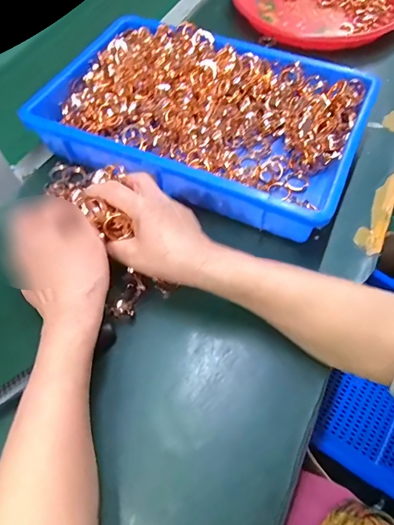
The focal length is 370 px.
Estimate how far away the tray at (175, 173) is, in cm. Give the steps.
Endpoints: (22, 105), (333, 217)
Real size ~ 40.8 cm
Size in the image = sqrt((333 - 22)**2 + (217 - 105)**2) = 331 px
Depth = focal length * real size / size in the image = 370 * 40.8 / 331 = 45.6 cm
